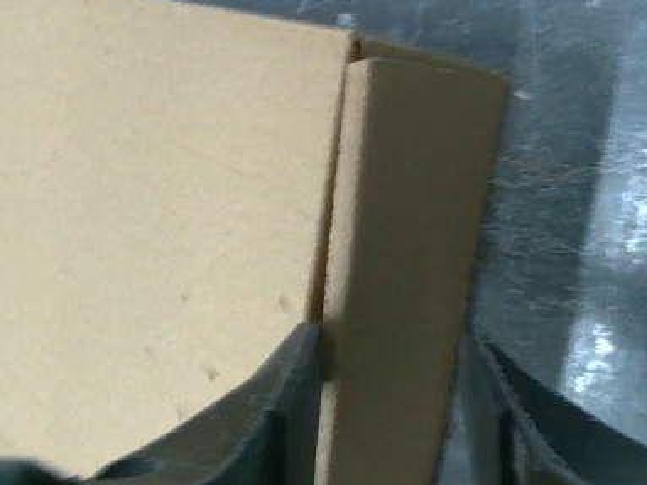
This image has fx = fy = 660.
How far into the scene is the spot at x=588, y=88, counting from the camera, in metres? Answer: 0.158 m
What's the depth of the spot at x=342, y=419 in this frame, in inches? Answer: 6.3 in
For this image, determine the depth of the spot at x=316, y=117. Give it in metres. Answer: 0.146 m
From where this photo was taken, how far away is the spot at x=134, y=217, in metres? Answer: 0.209 m
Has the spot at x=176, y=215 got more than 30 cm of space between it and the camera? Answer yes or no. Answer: No
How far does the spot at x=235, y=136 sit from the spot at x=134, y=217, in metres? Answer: 0.057 m
